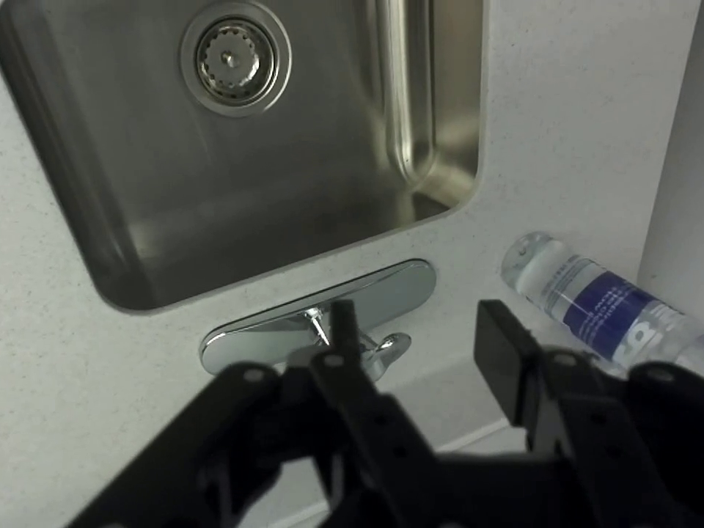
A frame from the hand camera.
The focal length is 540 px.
How far is point (81,102) from point (160,215)? (in m) Round it. Approximately 0.14 m.
I'd like the distance from the camera to point (273,470). (in m) Round it. Approximately 0.12 m.
Is it more than 0.87 m from the camera to the base plate at pixel (397,293)? No.
